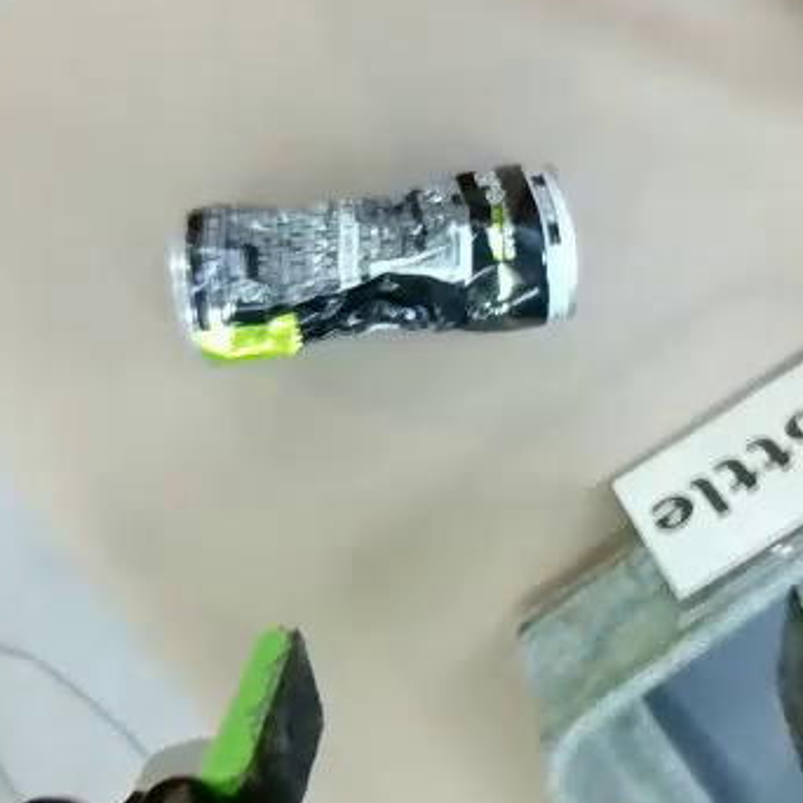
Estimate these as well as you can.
The distance from the camera to the Bottle basket is 27.5 cm.
Judging from the image, the dark can is about 13.1 cm long.
In camera coordinates, the dark can has a depth of 27.4 cm.
Edge to edge, the dark can spans 4.7 cm.
The dark can seen at (376, 259) lies at a distance from the Bottle basket seen at (611, 644) of about 15.1 cm.
